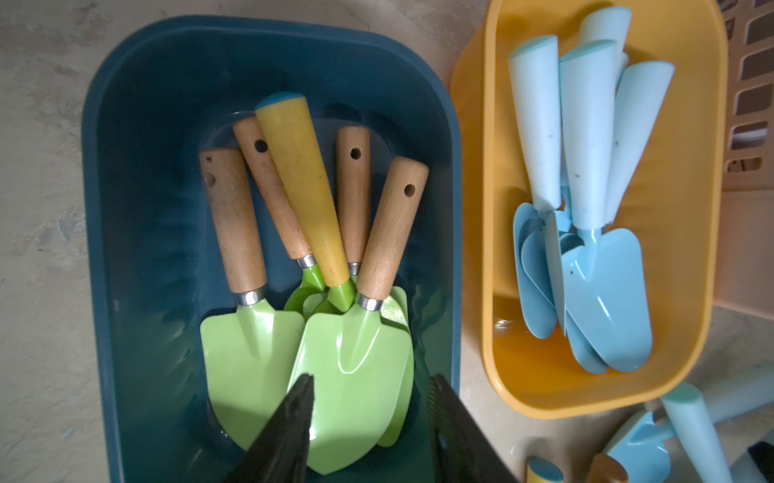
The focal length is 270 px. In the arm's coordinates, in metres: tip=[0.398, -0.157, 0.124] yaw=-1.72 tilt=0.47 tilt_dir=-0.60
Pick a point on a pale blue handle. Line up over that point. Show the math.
Pale blue handle: pixel (683, 401)
Where the gripper would land: (352, 318)
Error right in the picture ~ 0.262 m
Error up in the picture ~ -0.080 m
Picture right, in the arm's axes = (cos(yaw), sin(yaw)) = (cos(-1.72), sin(-1.72)) = (-0.149, -0.989)
Picture up, in the arm's axes = (-sin(yaw), cos(yaw)) = (0.989, -0.149)
Move = error right * picture right + error up * picture up = 0.262 * (-0.149, -0.989) + (-0.080) * (0.989, -0.149) = (-0.118, -0.247) m
Goal = tip + move = (0.398, -0.157) + (-0.118, -0.247) = (0.280, -0.404) m
Distance to move = sqrt((-0.118)**2 + (-0.247)**2) = 0.274 m
Lined up to begin with (within 0.02 m)? 0.274 >= 0.02, so no
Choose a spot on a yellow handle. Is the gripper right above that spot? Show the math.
Yellow handle: pixel (283, 114)
Where the gripper would land: (352, 318)
Error right in the picture ~ -0.035 m
Error up in the picture ~ 0.102 m
Picture right, in the arm's axes = (cos(yaw), sin(yaw)) = (cos(-1.72), sin(-1.72)) = (-0.149, -0.989)
Picture up, in the arm's axes = (-sin(yaw), cos(yaw)) = (0.989, -0.149)
Move = error right * picture right + error up * picture up = -0.035 * (-0.149, -0.989) + 0.102 * (0.989, -0.149) = (0.106, 0.019) m
Goal = tip + move = (0.398, -0.157) + (0.106, 0.019) = (0.504, -0.138) m
Distance to move = sqrt(0.106**2 + 0.019**2) = 0.108 m
Lined up (within 0.02 m)? 0.108 >= 0.02, so no
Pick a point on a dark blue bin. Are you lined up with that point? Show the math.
Dark blue bin: pixel (189, 74)
Where the gripper would land: (352, 318)
Error right in the picture ~ -0.078 m
Error up in the picture ~ 0.122 m
Picture right, in the arm's axes = (cos(yaw), sin(yaw)) = (cos(-1.72), sin(-1.72)) = (-0.149, -0.989)
Picture up, in the arm's axes = (-sin(yaw), cos(yaw)) = (0.989, -0.149)
Move = error right * picture right + error up * picture up = -0.078 * (-0.149, -0.989) + 0.122 * (0.989, -0.149) = (0.132, 0.059) m
Goal = tip + move = (0.398, -0.157) + (0.132, 0.059) = (0.530, -0.098) m
Distance to move = sqrt(0.132**2 + 0.059**2) = 0.145 m
Lined up (within 0.02 m)? 0.145 >= 0.02, so no
